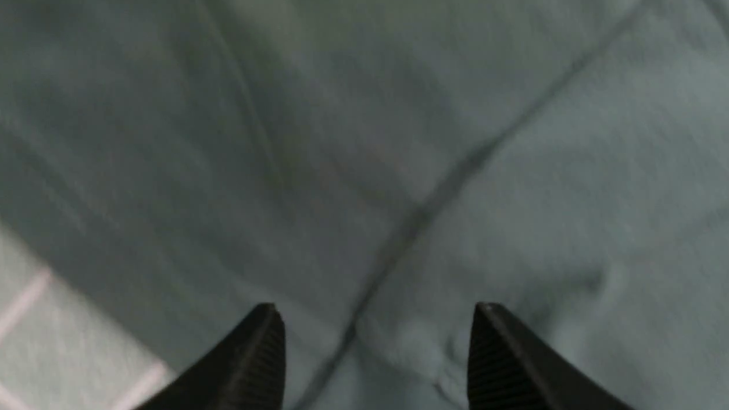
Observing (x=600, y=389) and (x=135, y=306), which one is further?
(x=135, y=306)

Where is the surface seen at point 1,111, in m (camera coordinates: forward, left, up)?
(0.129, 0.088, 0.023)

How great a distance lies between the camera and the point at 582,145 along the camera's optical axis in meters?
0.138

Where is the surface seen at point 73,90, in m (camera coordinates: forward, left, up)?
(0.128, 0.070, 0.028)

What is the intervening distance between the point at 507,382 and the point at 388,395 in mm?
66

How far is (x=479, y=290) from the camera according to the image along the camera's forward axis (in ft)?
0.478

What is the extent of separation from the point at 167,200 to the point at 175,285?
0.023 meters

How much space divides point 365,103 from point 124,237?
71mm

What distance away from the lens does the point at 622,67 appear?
0.133 m

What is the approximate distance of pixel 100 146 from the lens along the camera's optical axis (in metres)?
0.132

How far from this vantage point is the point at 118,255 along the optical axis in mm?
138

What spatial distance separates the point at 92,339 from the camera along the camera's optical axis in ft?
0.471

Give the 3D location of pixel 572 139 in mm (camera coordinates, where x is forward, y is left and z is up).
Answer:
(137, -54, 17)

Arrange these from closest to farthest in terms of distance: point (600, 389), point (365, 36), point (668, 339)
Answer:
point (600, 389)
point (365, 36)
point (668, 339)

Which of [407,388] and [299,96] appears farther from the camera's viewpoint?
[407,388]

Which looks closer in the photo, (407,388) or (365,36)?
(365,36)

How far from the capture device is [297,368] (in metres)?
0.149

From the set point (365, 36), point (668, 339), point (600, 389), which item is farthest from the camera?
point (668, 339)

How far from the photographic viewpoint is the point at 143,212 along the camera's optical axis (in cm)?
13.6

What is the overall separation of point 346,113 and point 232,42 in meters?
0.032

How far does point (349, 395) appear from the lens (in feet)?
0.497

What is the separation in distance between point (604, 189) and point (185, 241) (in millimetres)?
112

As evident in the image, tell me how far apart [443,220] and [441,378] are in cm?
4.7
